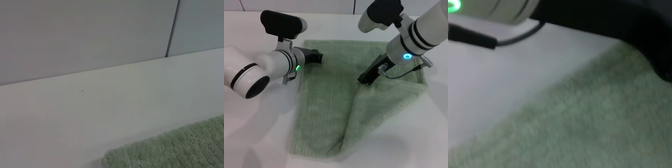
Input: Could you tell me how far apart the spot at (629,127) and the spot at (463,31) really are (centimetres)?
Output: 10.1 cm
Input: Next, the distance between the spot at (508,101) and the spot at (469,4). Give it in centimetres.
Output: 10.2 cm
Input: Who's farther from the camera here, the spot at (537,52) or the spot at (629,127)?
Output: the spot at (537,52)
Input: Say how much deeper the spot at (549,84) sits than the spot at (469,4). Give it in centimetres.
Output: 9.4 cm
Input: Tell me how far into the scene the spot at (463,31) sits, measured from the camera. Give it in centimetres.
Output: 23.5 cm
Input: Kindly provide the distance between the spot at (537,52) and the spot at (549,84). Give it in centimetres.
Output: 2.5 cm
